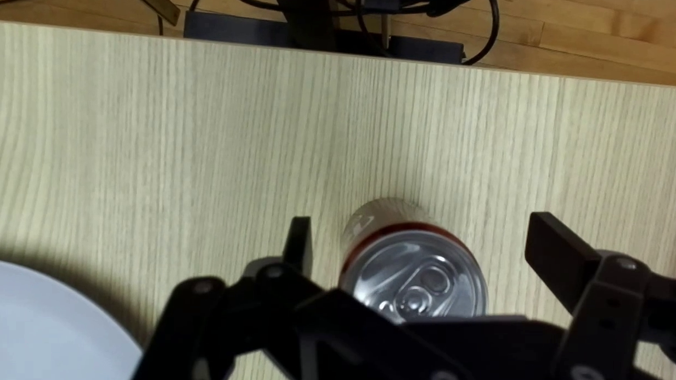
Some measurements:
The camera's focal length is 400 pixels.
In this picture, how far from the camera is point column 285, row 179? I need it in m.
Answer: 0.255
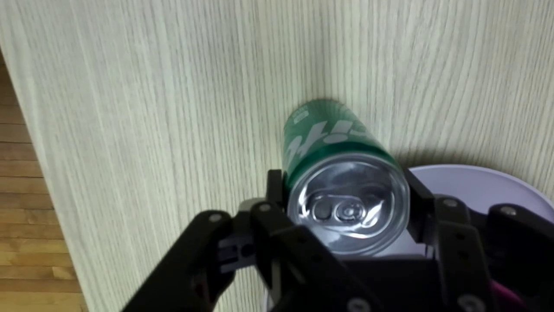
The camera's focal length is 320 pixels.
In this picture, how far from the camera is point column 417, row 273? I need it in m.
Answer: 0.092
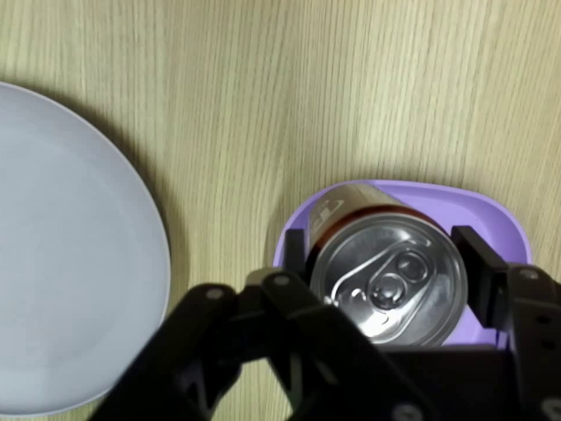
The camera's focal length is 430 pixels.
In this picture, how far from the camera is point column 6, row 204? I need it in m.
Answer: 0.333
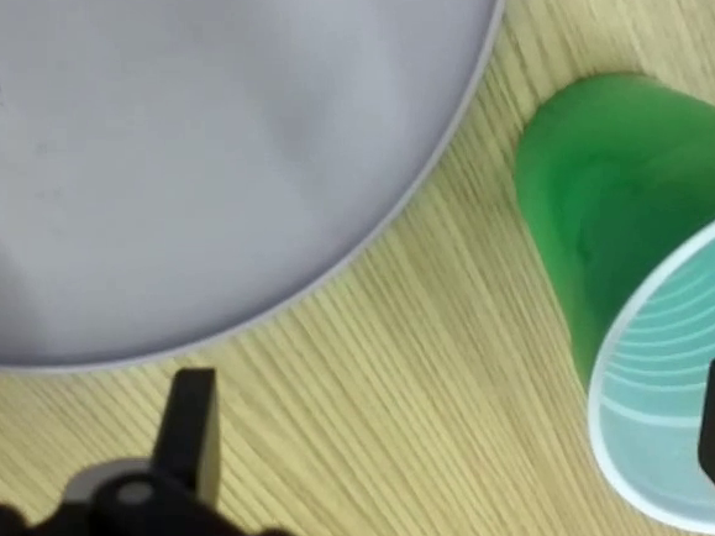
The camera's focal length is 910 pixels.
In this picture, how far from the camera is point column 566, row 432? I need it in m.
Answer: 0.350
